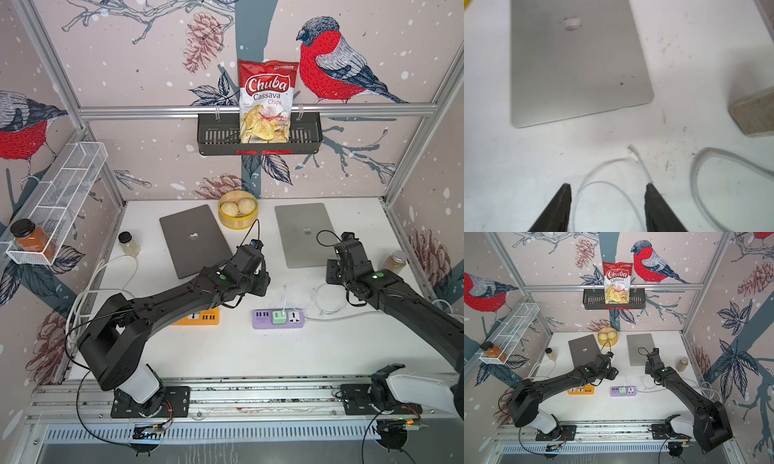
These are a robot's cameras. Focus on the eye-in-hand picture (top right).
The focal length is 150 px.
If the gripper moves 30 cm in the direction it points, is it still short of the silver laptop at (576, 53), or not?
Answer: No
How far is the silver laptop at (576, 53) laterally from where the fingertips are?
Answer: Looks like 4.9 cm to the left.
